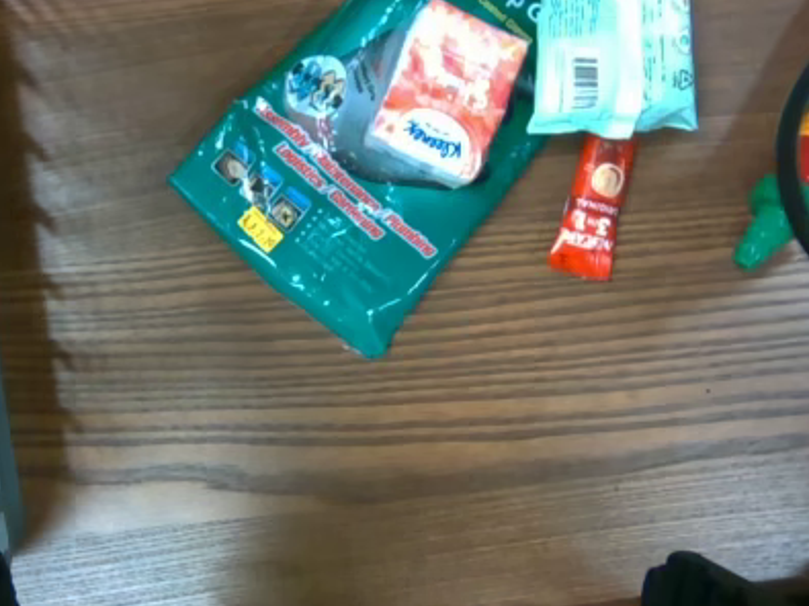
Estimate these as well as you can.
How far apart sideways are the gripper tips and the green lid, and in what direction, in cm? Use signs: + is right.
+21.5
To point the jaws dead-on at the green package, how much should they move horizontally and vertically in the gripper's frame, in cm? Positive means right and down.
+0.7, -1.0
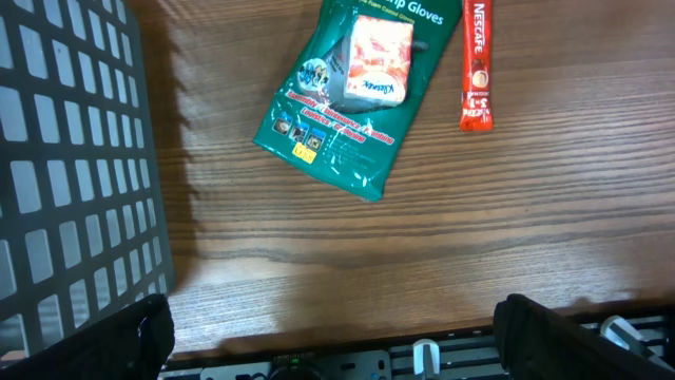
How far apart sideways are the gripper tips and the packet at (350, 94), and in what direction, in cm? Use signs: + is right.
+1.2
